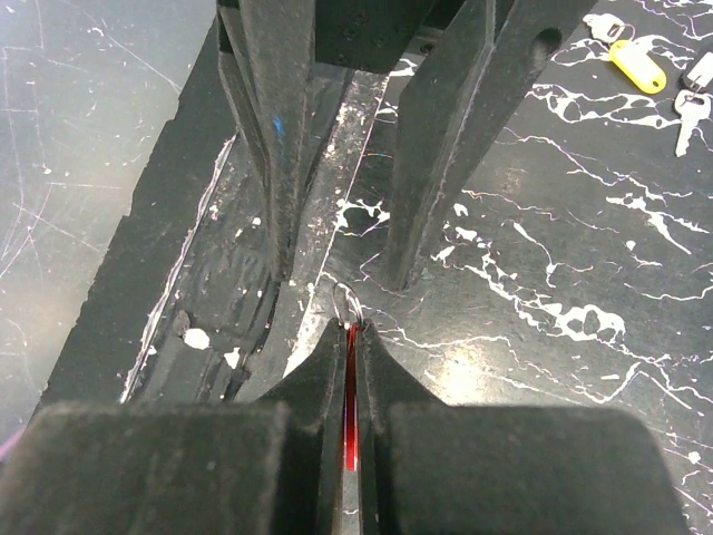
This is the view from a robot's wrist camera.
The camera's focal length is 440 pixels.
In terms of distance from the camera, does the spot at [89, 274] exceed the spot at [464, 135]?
Yes.
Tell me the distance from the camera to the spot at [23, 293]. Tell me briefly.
It's roughly 30.7 cm from the lens.
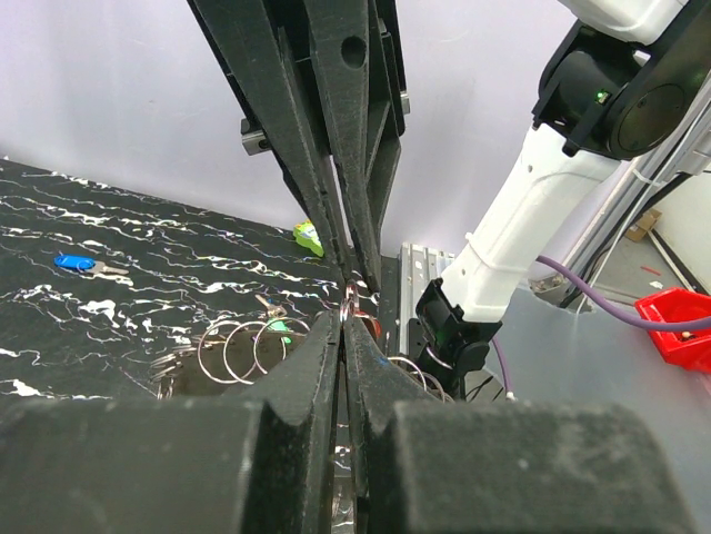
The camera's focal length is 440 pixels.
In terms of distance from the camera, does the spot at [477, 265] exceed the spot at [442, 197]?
No.
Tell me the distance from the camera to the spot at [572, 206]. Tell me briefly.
It's roughly 37.5 cm from the lens.
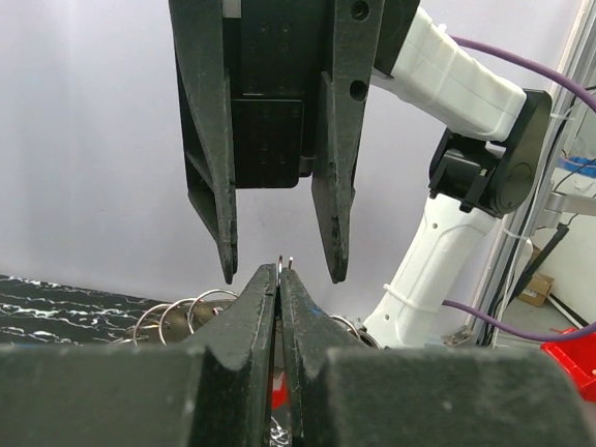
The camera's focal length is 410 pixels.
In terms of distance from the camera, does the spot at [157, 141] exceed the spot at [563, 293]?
No.
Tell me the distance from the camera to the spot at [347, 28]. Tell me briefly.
It's roughly 17.2 cm from the lens.
